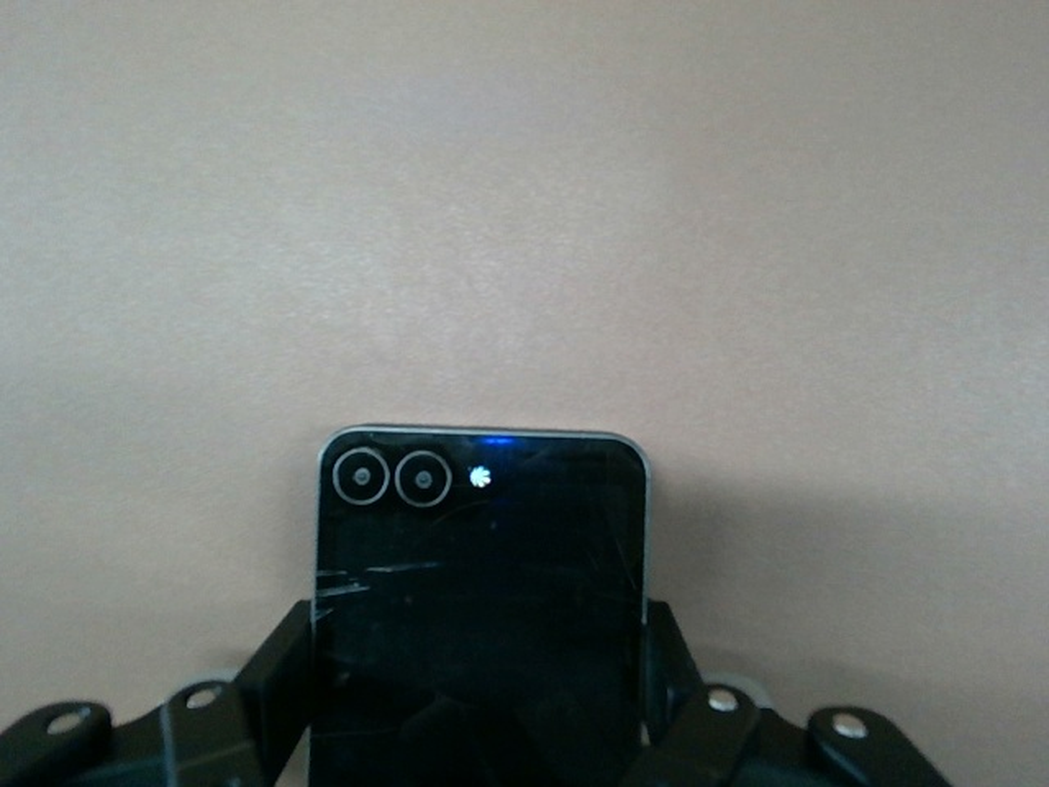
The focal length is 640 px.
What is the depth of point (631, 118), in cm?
15.5
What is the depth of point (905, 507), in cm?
15.2
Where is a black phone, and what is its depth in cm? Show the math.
Location: (479, 594)
Edge pixels: (313, 604), (644, 615)
Apparent span = sqrt((644 - 313)**2 + (615 - 604)**2) = 331 px
Actual span ~ 7.1 cm
Distance from the camera = focal length * actual span / apparent span = 640 * 7.1 / 331 = 13.7 cm
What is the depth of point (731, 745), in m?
0.098
